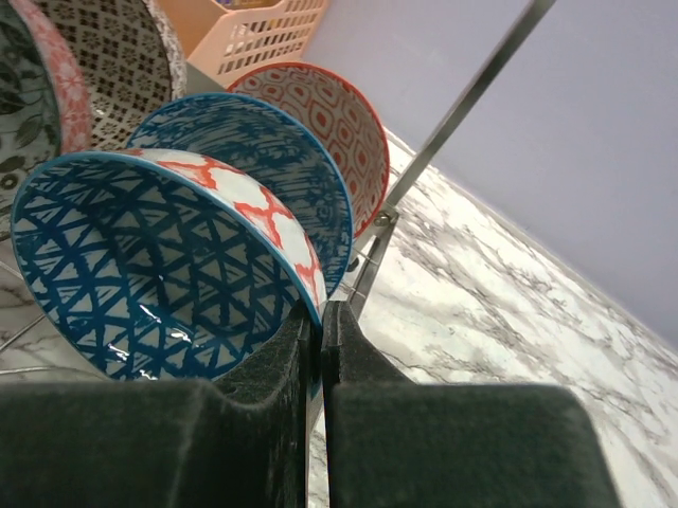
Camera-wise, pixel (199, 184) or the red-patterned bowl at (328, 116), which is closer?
Pixel (199, 184).
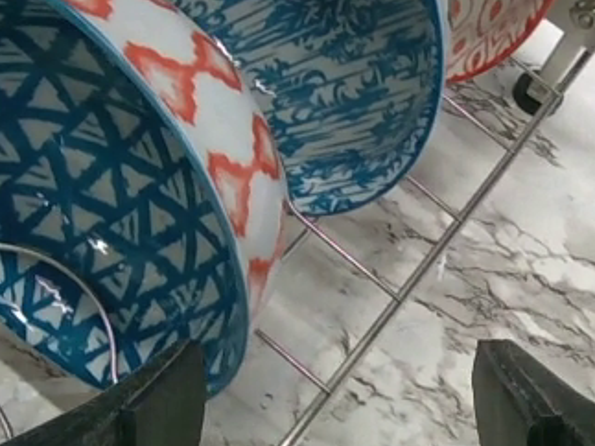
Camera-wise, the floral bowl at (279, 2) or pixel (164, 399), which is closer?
Pixel (164, 399).
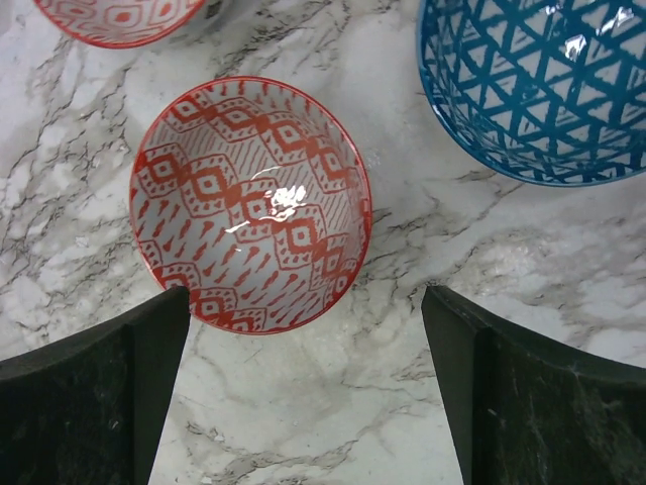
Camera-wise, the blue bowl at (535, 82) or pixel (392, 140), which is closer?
The blue bowl at (535, 82).
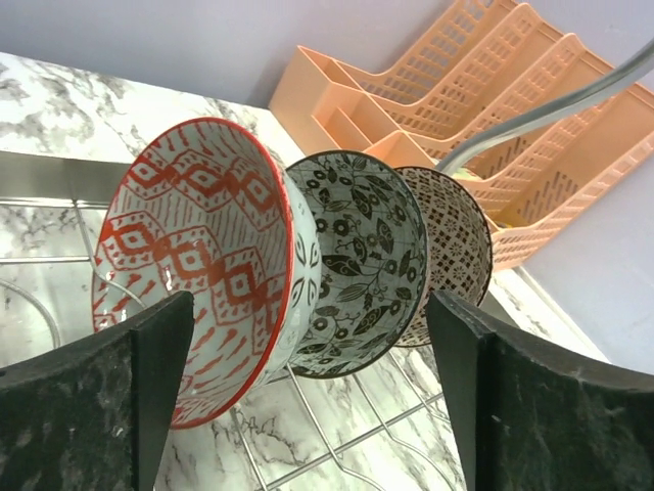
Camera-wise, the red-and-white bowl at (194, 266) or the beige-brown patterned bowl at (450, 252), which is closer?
The red-and-white bowl.
